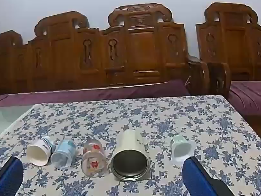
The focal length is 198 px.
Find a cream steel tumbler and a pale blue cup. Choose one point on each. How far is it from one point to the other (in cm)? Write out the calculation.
Cream steel tumbler: at (129, 155), depth: about 46.8 cm
Pale blue cup: at (62, 152), depth: about 51.1 cm
Difference in the image plane: about 17.1 cm
Depth difference = 51.1 - 46.8 = 4.3 cm
Total distance = sqrt(difference in the image plane^2 + depth difference^2) = sqrt(17.1^2 + 4.3^2) = 17.6 cm
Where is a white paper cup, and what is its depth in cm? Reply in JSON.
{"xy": [40, 151], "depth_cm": 53.6}
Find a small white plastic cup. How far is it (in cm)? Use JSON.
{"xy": [181, 148], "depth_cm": 46.9}
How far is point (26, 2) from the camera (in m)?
1.654
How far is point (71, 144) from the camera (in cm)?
55.2
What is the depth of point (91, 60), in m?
1.627
